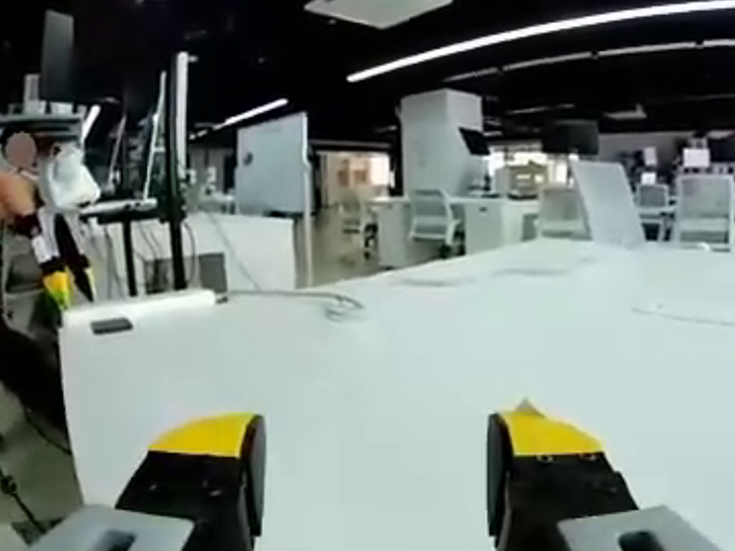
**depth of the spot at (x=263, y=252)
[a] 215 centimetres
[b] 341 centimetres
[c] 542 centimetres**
[a]

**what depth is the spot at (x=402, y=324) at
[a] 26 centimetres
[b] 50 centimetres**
[b]

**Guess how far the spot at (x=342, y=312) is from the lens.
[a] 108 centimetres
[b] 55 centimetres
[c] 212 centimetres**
[b]

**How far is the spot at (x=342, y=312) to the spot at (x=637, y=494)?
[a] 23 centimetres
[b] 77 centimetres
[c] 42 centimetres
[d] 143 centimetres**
[c]

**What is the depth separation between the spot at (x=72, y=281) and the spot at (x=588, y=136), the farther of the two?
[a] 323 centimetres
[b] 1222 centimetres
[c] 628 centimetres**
[a]

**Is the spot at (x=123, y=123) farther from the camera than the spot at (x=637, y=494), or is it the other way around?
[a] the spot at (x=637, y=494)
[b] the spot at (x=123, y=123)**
[b]

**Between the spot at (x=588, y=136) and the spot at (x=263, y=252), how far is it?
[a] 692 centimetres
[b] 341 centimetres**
[b]

